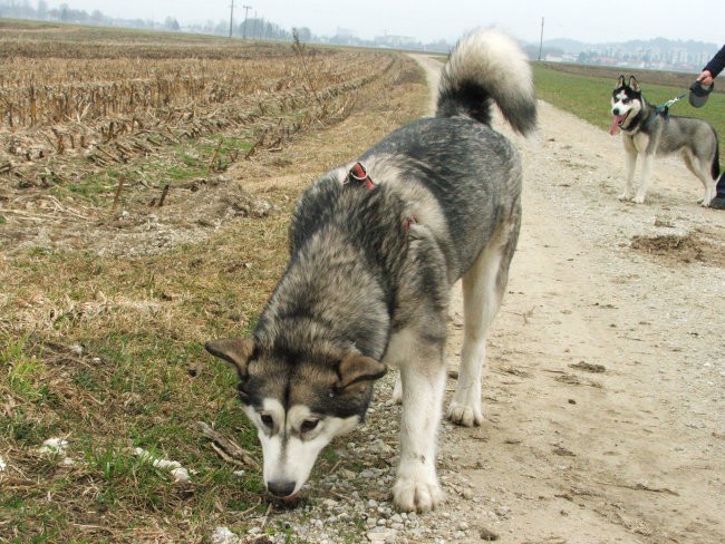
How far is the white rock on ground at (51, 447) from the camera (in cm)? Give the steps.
Endpoints: (41, 445), (68, 447)
Physical span ≈ 13.0 cm
Span in the image = √((68 − 41)² + (447 − 445)²) = 27 px
Focal length ≈ 760 px
Depth = focal length × physical span ÷ span in the image = 760 × 13.0 ÷ 27 = 365.9 cm
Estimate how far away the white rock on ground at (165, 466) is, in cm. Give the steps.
Endpoints: (136, 447), (190, 481)
Physical span ≈ 31.1 cm
Span in the image = √((190 − 136)² + (481 − 447)²) = 64 px
Depth = focal length × physical span ÷ span in the image = 760 × 31.1 ÷ 64 = 369.3 cm
